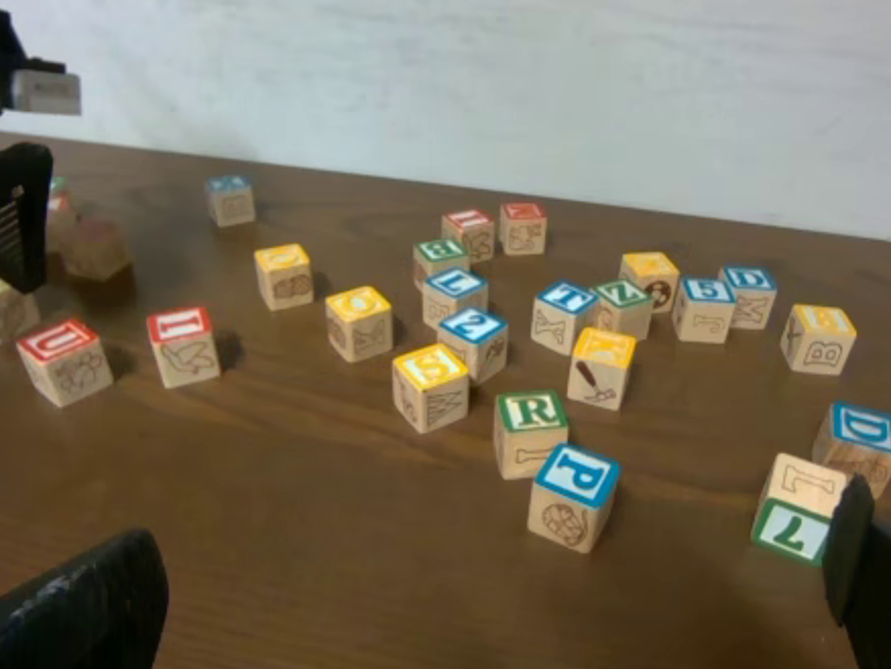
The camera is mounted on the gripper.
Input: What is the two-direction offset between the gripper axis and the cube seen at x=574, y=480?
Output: The gripper should go 3.5 cm right and 9.7 cm down.
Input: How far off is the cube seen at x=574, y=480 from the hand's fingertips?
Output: I'd put it at 18.8 cm.
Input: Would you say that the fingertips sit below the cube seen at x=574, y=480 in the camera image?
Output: Yes.
